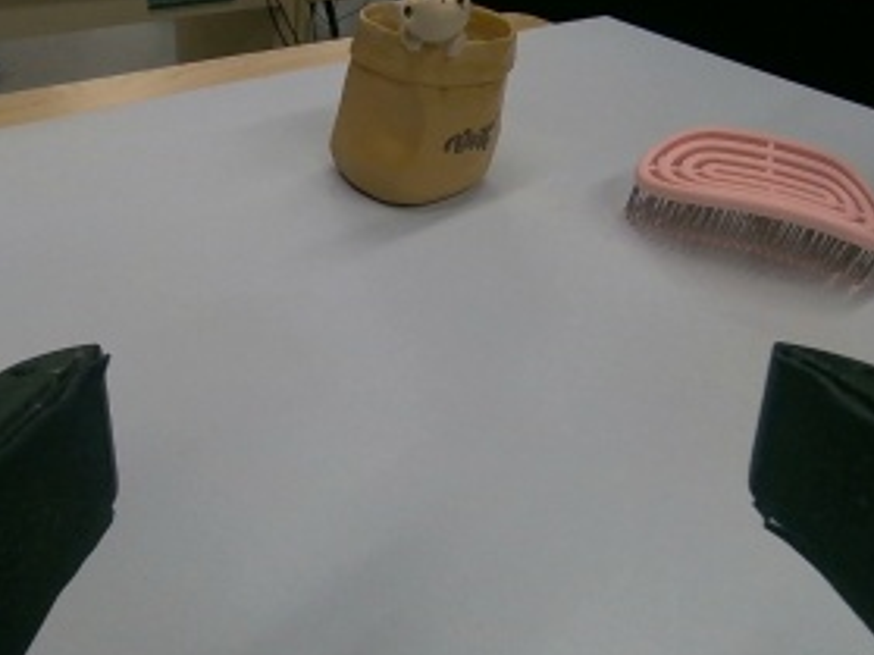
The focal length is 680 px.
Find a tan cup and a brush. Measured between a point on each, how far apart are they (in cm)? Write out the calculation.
Tan cup: pixel (418, 123), depth: about 30.4 cm
Brush: pixel (740, 189), depth: about 32.2 cm
Gap across the image: about 15.7 cm
Depth gap = 32.2 - 30.4 = 1.8 cm
Distance = sqrt(gap across the image^2 + depth gap^2) = sqrt(15.7^2 + 1.8^2) = 15.8 cm
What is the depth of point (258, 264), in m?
0.28
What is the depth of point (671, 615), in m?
0.18
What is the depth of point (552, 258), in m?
0.31
